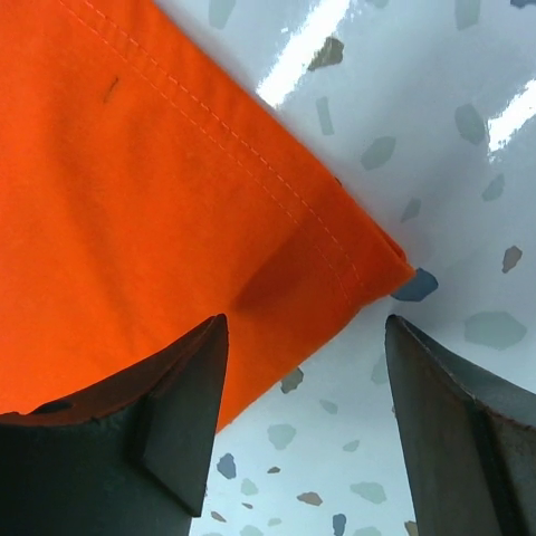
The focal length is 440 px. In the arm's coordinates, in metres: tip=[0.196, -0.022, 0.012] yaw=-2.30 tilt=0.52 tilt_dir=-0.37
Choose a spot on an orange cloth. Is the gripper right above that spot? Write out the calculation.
Orange cloth: pixel (128, 201)
Spot straight below the gripper: (309, 319)
Error right in the picture ~ -0.061 m
Error up in the picture ~ 0.040 m
Picture right, in the arm's axes = (cos(yaw), sin(yaw)) = (cos(-2.30), sin(-2.30)) = (-0.666, -0.746)
Picture up, in the arm's axes = (-sin(yaw), cos(yaw)) = (0.746, -0.666)
Move = error right * picture right + error up * picture up = -0.061 * (-0.666, -0.746) + 0.040 * (0.746, -0.666) = (0.070, 0.019) m
Goal = tip + move = (0.196, -0.022) + (0.070, 0.019) = (0.266, -0.003) m
Distance to move = sqrt(0.070**2 + 0.019**2) = 0.073 m
Lined up (within 0.02 m)? 0.073 >= 0.02, so no
